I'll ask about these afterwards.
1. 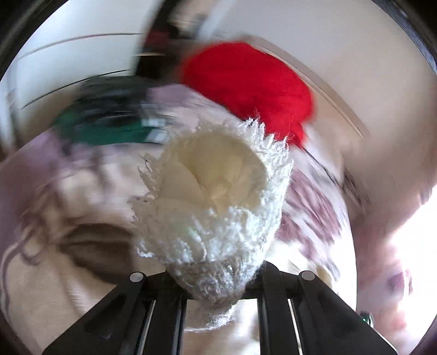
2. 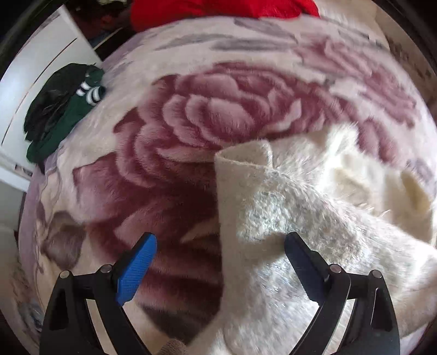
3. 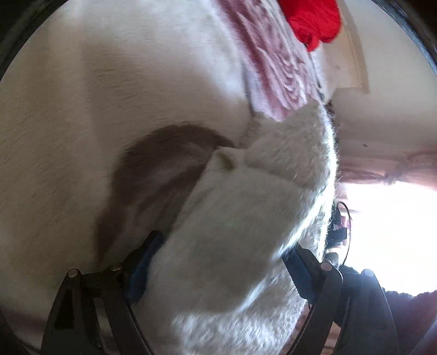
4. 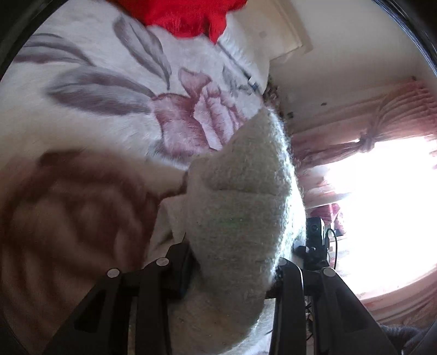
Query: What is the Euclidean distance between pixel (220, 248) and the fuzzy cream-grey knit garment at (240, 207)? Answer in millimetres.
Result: 23 mm
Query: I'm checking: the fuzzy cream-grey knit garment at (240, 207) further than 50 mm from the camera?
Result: Yes
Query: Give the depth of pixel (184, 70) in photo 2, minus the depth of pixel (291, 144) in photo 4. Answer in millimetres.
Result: -1295 mm
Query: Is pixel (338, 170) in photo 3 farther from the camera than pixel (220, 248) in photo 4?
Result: Yes
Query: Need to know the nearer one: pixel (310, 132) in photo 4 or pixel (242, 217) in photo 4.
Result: Pixel (242, 217) in photo 4
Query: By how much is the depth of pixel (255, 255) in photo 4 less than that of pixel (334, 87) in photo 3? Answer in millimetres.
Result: 1100 mm
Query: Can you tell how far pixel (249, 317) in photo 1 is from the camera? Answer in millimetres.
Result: 276 mm
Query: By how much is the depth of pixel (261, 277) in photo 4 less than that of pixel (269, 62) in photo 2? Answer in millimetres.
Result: 188 mm
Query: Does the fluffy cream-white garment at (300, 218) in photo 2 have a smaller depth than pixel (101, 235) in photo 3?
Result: No
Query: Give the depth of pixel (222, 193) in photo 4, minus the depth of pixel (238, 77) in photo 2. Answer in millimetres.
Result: -157 mm
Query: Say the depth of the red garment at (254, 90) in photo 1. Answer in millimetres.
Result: 930 mm
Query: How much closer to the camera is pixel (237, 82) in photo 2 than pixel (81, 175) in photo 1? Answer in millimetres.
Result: 103 mm
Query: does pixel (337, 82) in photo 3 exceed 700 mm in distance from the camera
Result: Yes
